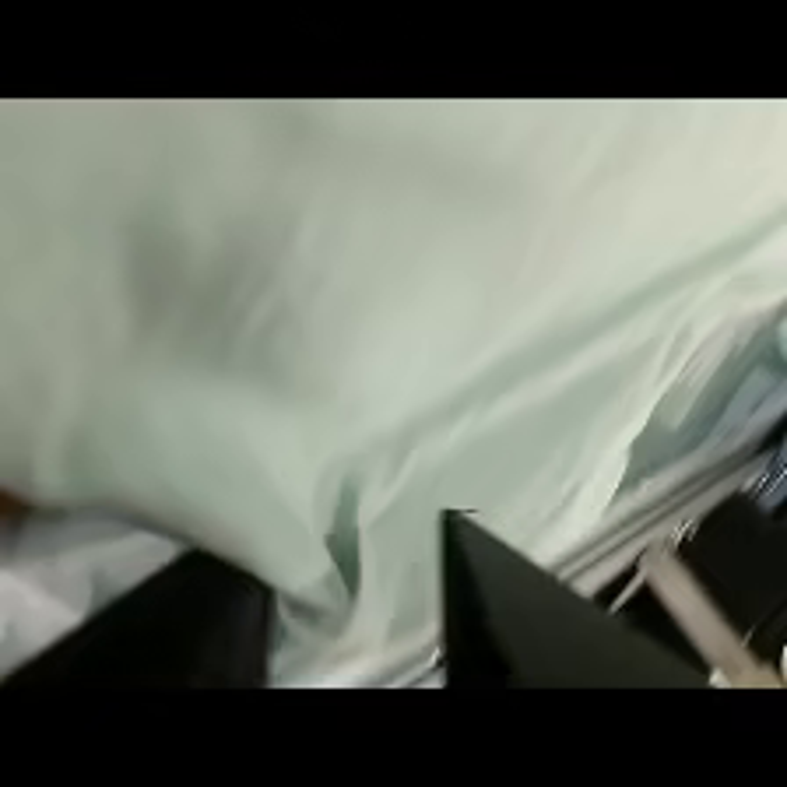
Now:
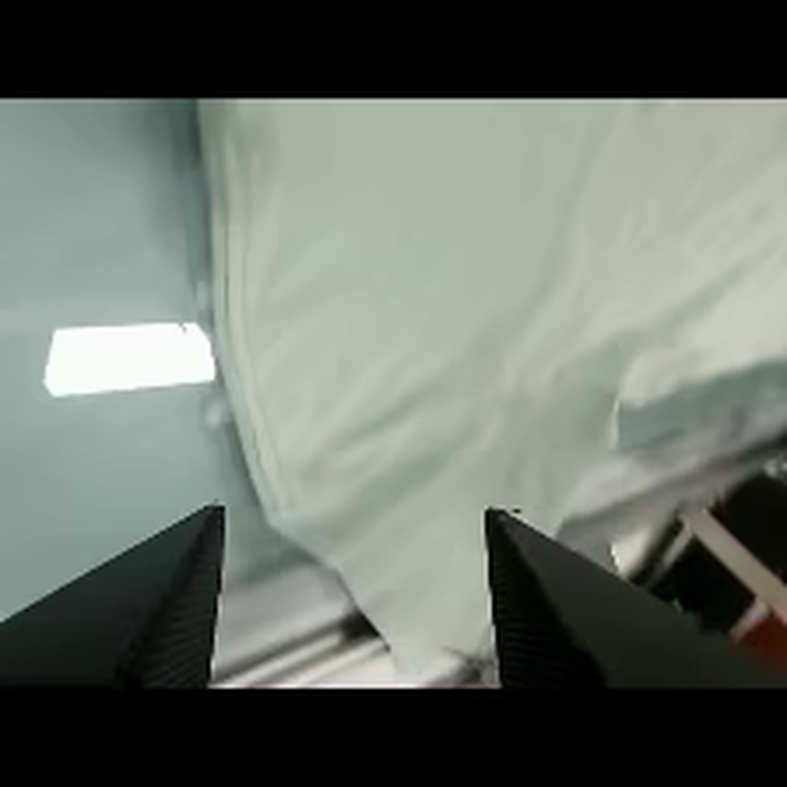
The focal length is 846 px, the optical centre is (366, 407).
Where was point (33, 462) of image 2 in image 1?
out of view
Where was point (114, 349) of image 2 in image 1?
out of view
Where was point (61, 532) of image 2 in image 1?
out of view
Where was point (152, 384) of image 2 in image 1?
out of view
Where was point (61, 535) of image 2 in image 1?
out of view
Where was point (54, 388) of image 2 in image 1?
out of view
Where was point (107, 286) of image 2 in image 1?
out of view
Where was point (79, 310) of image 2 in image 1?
out of view
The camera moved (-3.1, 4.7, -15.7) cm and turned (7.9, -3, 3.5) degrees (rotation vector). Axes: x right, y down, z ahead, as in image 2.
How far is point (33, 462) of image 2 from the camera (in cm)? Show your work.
In image 1: out of view, so can't triangulate
Depth ≈ 23.2 cm
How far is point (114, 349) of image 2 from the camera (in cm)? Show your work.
In image 1: out of view, so can't triangulate
Depth ≈ 22.9 cm
